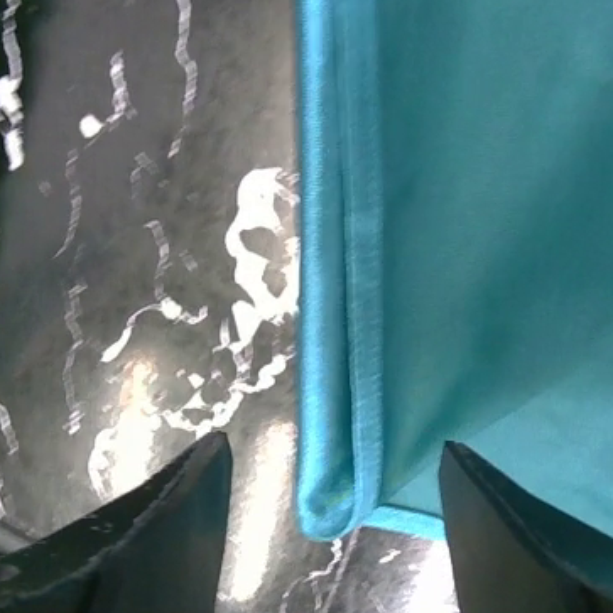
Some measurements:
In which lateral direction, left or right, does the cloth at pixel (586, 264) sit relative to the gripper?
right
how far forward along the tool axis is the cloth at pixel (586, 264) relative to the finger tips
In cm, please.
3.7
